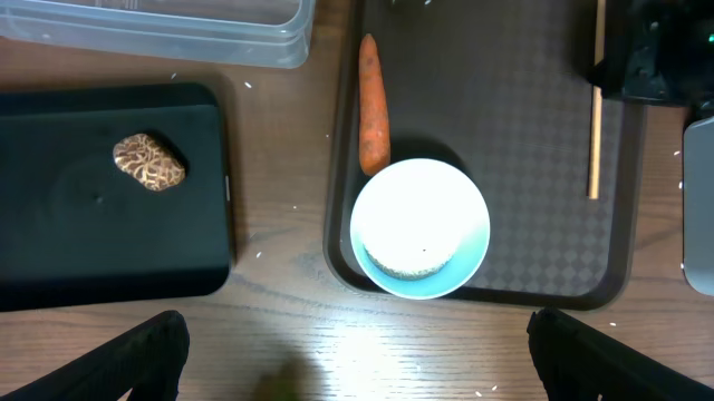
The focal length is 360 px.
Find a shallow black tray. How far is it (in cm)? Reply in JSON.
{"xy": [489, 94], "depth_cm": 36.0}
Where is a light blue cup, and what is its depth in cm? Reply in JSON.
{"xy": [417, 172], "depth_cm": 31.9}
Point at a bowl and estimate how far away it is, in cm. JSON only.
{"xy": [420, 212], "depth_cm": 34.0}
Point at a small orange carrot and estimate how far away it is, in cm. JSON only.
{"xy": [375, 150], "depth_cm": 33.0}
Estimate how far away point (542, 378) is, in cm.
9.1
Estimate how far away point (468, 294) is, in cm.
35.6
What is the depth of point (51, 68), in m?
0.346
